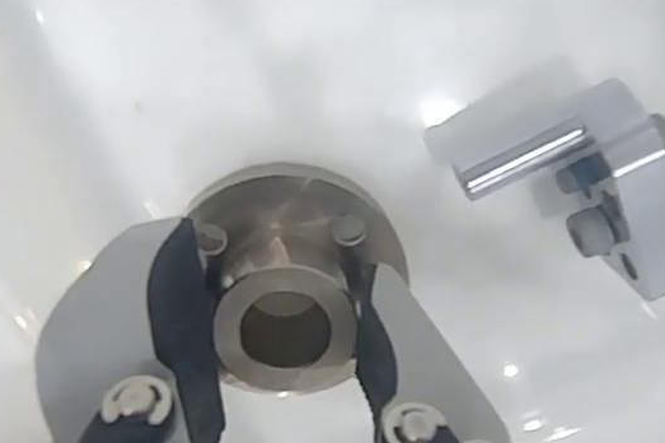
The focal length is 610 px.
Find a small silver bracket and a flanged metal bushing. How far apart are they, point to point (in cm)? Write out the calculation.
Small silver bracket: at (598, 189), depth ≈ 12.3 cm
Flanged metal bushing: at (289, 215), depth ≈ 13.0 cm
Gap in the image plane ≈ 6.3 cm
Depth gap = 13.0 - 12.3 = 0.7 cm
Distance = √(gap in the image plane² + depth gap²) = √(6.3² + 0.7²) = 6.3 cm
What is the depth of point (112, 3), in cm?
11.8
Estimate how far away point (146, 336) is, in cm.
10.4
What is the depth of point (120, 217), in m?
0.14
